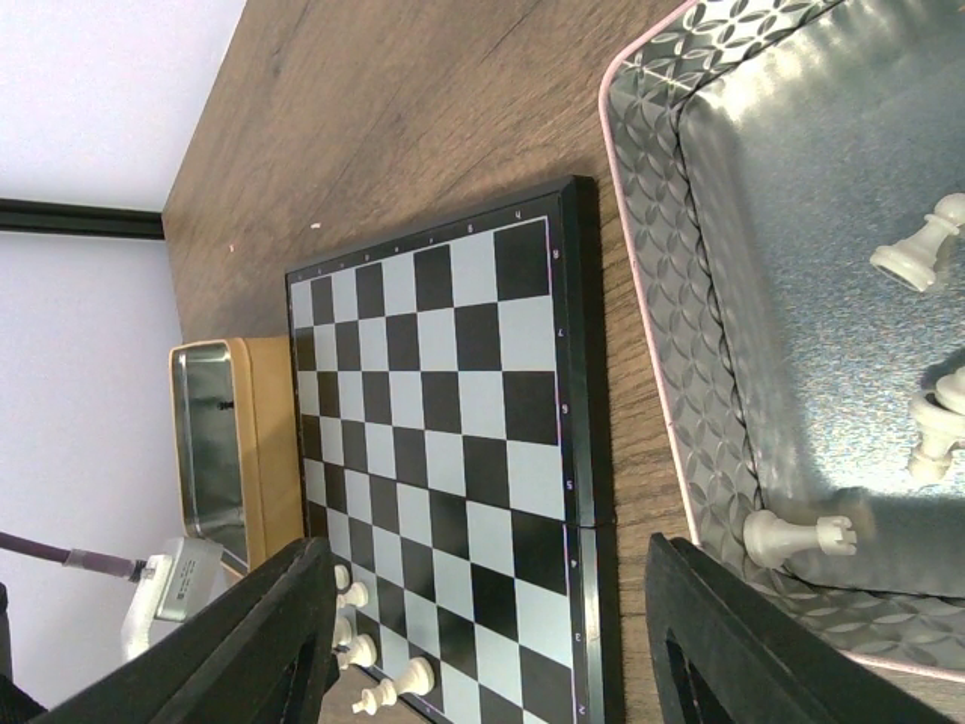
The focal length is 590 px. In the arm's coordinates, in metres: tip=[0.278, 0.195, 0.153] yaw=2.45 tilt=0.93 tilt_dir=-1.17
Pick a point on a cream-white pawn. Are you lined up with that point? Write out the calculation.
Cream-white pawn: pixel (416, 679)
Where the gripper would land if lowered vertically: (821, 455)
Gap right in the picture ≈ -0.193 m
Gap up in the picture ≈ -0.156 m
Picture right, in the arm's axes = (cos(yaw), sin(yaw)) = (cos(2.45), sin(2.45)) = (-0.770, 0.638)
Picture up, in the arm's axes = (-sin(yaw), cos(yaw)) = (-0.638, -0.770)
Move = gap right · picture right + gap up · picture up = -0.193 · (-0.770, 0.638) + (-0.156) · (-0.638, -0.770) = (0.248, -0.003) m
Target = tip + move = (0.278, 0.195) + (0.248, -0.003) = (0.526, 0.192) m
Length of the move = √(0.248² + (-0.003)²) = 0.248 m
Lined up (within 0.02 m)? 0.248 ≥ 0.02, so no
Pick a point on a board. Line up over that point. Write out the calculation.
Board: pixel (450, 353)
Where the gripper would land if lowered vertically: (821, 455)
Gap right in the picture ≈ -0.167 m
Gap up in the picture ≈ 0.026 m
Picture right, in the arm's axes = (cos(yaw), sin(yaw)) = (cos(2.45), sin(2.45)) = (-0.770, 0.638)
Picture up, in the arm's axes = (-sin(yaw), cos(yaw)) = (-0.638, -0.770)
Move = gap right · picture right + gap up · picture up = -0.167 · (-0.770, 0.638) + 0.026 · (-0.638, -0.770) = (0.112, -0.127) m
Target = tip + move = (0.278, 0.195) + (0.112, -0.127) = (0.390, 0.068) m
Length of the move = √(0.112² + (-0.127)²) = 0.169 m
Lined up to begin with (within 0.02 m)? 0.169 ≥ 0.02, so no
